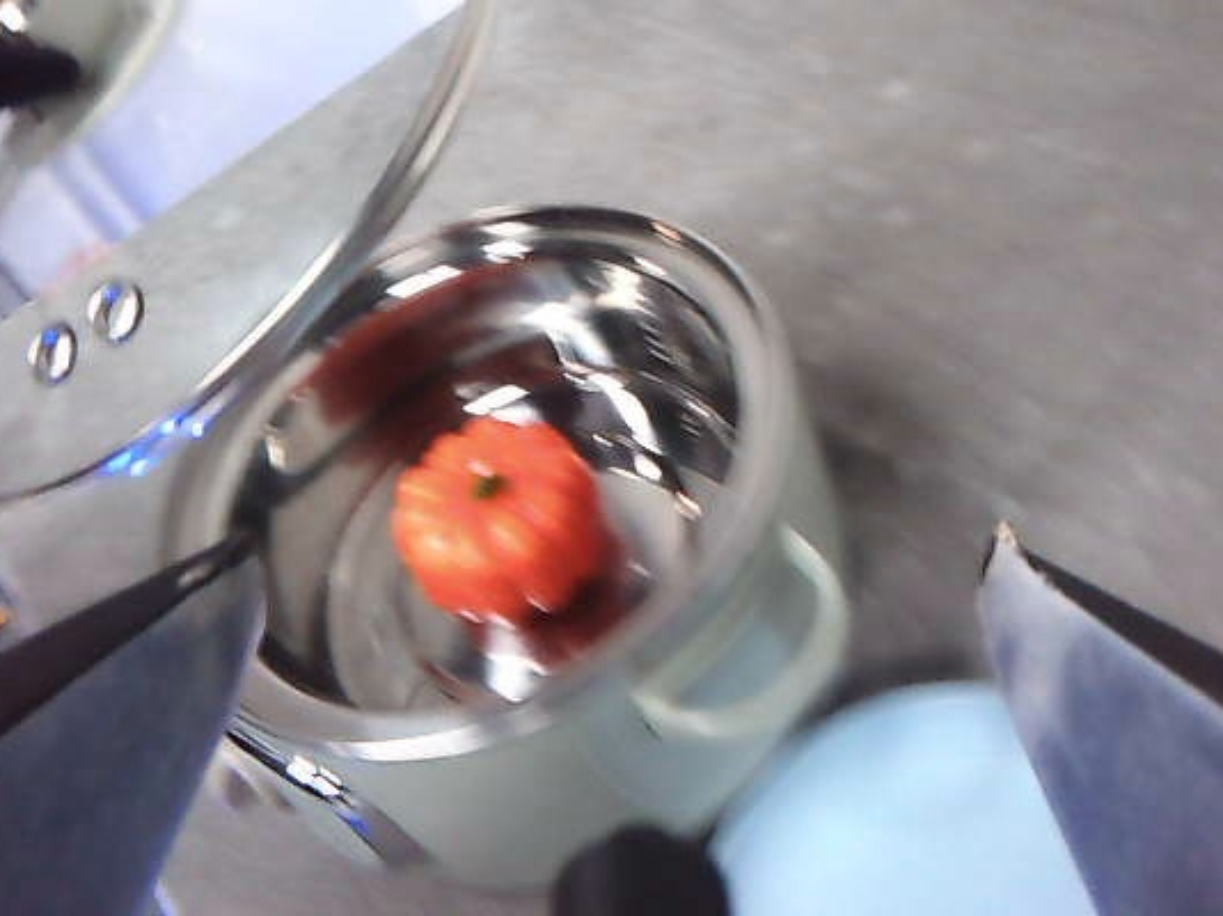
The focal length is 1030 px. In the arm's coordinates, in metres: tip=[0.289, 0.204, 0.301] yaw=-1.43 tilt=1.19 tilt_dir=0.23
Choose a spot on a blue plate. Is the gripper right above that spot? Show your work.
Blue plate: at (905, 807)
Where the gripper would land: below the image
Offset right in the image ≈ 0.026 m
Offset up in the image ≈ -0.055 m (measured parallel to the ground, though from here the point appears above the landing spot)
Image right, in the arm's axes = (cos(yaw), sin(yaw)) = (cos(-1.43), sin(-1.43)) = (0.140, -0.990)
Image up, in the arm's axes = (-sin(yaw), cos(yaw)) = (0.990, 0.140)
Move = offset right · image right + offset up · image up = 0.026 · (0.140, -0.990) + (-0.055) · (0.990, 0.140) = (-0.051, -0.033) m
Target = tip + move = (0.289, 0.204) + (-0.051, -0.033) = (0.238, 0.171) m
Length of the move = √((-0.051)² + (-0.033)²) = 0.061 m
Lined up (within 0.02 m)? 0.061 ≥ 0.02, so no
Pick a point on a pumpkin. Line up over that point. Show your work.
Pumpkin: at (498, 509)
Where the gripper would land: below the image
Offset right in the image ≈ -0.085 m
Offset up in the image ≈ 0.160 m
Image right, in the arm's axes = (cos(yaw), sin(yaw)) = (cos(-1.43), sin(-1.43)) = (0.140, -0.990)
Image up, in the arm's axes = (-sin(yaw), cos(yaw)) = (0.990, 0.140)
Move = offset right · image right + offset up · image up = -0.085 · (0.140, -0.990) + 0.160 · (0.990, 0.140) = (0.147, 0.107) m
Target = tip + move = (0.289, 0.204) + (0.147, 0.107) = (0.436, 0.311) m
Length of the move = √(0.147² + 0.107²) = 0.182 m
Lined up already (within 0.02 m)? 0.182 ≥ 0.02, so no
